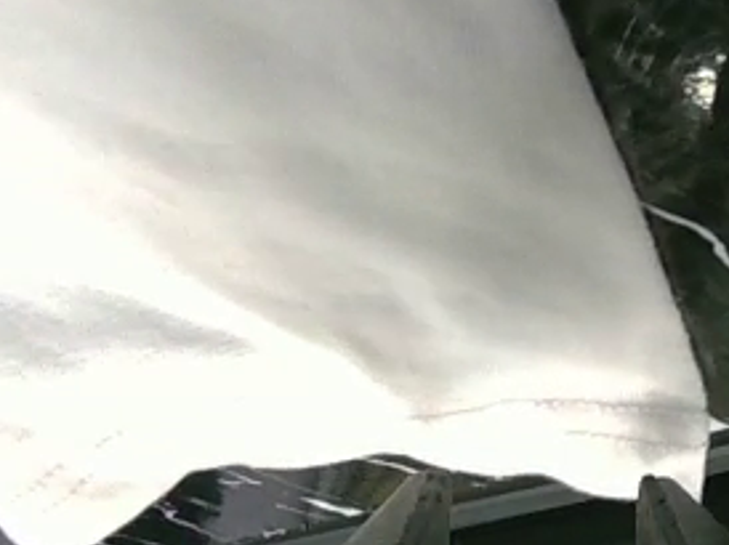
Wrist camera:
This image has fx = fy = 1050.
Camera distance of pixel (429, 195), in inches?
4.6 in
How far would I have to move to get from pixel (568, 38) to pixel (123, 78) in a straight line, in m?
0.047 m
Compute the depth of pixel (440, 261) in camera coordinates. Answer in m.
0.128 m
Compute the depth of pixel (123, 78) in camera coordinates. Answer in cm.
11.2 cm
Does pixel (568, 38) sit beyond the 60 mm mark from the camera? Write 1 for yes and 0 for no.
1
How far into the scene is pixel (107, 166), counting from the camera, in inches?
5.0 in
